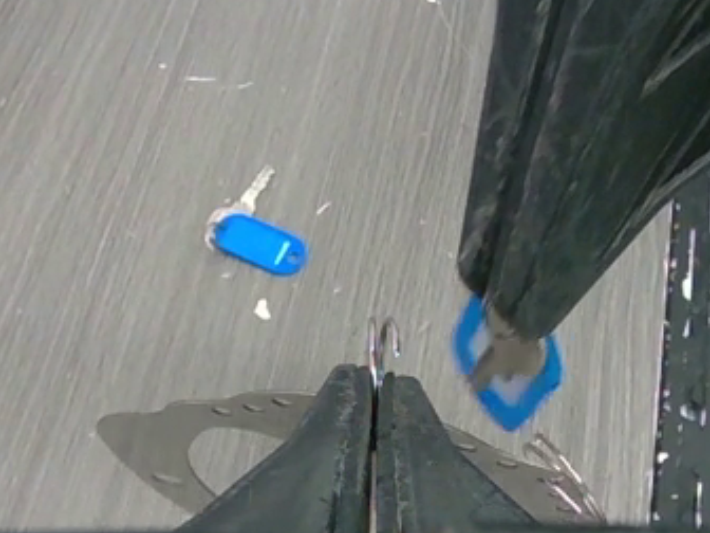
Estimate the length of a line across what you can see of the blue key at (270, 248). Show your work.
Real size ~ 4.9 cm
Endpoints: (216, 225), (303, 263)
Size in the image = sqrt((303 - 216)**2 + (263 - 225)**2) = 95 px
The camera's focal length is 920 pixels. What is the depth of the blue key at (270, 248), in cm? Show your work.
Depth = focal length * real size / size in the image = 920 * 4.9 / 95 = 47.5 cm
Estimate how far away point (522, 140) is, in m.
0.12
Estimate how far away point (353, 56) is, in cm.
52.5
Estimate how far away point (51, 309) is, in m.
0.45
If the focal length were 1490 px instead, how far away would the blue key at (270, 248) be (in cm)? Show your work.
Depth = focal length * real size / size in the image = 1490 * 4.9 / 95 = 76.9 cm
